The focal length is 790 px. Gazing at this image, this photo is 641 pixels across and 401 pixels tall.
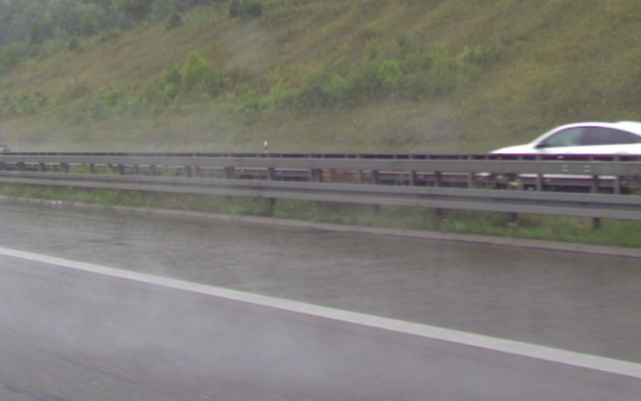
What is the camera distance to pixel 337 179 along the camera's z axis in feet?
47.9

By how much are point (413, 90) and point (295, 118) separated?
9114 millimetres

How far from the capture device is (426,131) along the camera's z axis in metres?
41.1

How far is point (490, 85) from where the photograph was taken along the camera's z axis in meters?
44.8

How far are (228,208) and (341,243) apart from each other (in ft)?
9.86

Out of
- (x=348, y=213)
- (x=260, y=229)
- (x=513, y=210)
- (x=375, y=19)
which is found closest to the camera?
(x=513, y=210)

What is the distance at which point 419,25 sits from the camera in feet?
202

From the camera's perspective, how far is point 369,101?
49381 millimetres

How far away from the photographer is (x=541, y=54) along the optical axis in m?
46.2

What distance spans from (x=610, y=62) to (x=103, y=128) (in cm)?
4233

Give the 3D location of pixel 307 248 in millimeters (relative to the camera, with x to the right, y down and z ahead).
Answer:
(-222, 817, 14302)

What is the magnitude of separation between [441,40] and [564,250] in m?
48.0

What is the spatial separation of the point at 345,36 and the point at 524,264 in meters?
58.5

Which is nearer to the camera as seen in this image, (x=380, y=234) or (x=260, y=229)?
(x=380, y=234)

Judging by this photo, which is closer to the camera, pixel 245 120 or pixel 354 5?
pixel 245 120

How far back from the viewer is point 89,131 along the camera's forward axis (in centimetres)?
6974

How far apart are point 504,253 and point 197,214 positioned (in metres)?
7.23

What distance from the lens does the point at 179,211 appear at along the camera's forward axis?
17.0m

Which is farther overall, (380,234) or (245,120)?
(245,120)

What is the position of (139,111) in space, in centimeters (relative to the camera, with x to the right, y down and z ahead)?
(-1526, -737, 6741)

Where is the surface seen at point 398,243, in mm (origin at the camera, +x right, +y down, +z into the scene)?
(1261, 671, 12822)

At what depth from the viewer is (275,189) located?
1457cm

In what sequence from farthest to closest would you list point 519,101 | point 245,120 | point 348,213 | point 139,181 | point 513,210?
point 245,120 > point 519,101 > point 139,181 > point 348,213 > point 513,210
